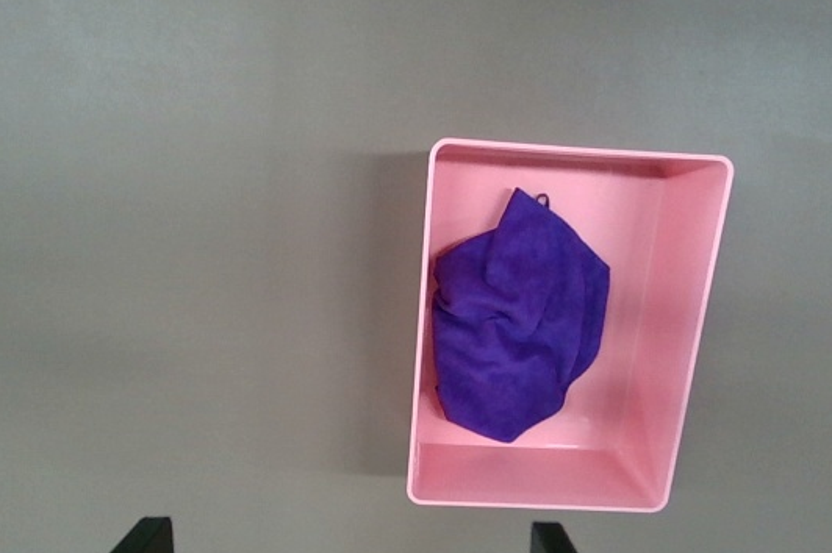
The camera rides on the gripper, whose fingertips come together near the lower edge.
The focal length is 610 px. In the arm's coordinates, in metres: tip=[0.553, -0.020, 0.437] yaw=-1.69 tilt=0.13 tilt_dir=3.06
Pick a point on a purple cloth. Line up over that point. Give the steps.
Purple cloth: at (524, 288)
Where the gripper would land: (379, 265)
Error right in the image ≈ 0.138 m
Error up in the image ≈ -0.020 m
Image right, in the arm's axes = (cos(yaw), sin(yaw)) = (cos(-1.69), sin(-1.69)) = (-0.119, -0.993)
Image up, in the arm's axes = (-sin(yaw), cos(yaw)) = (0.993, -0.119)
Move = error right × image right + error up × image up = 0.138 × (-0.119, -0.993) + (-0.020) × (0.993, -0.119) = (-0.036, -0.135) m
New position = tip + move = (0.553, -0.020) + (-0.036, -0.135) = (0.517, -0.155) m
Length of the move = √((-0.036)² + (-0.135)²) = 0.140 m
Lined up to begin with (within 0.02 m)? 0.140 ≥ 0.02, so no
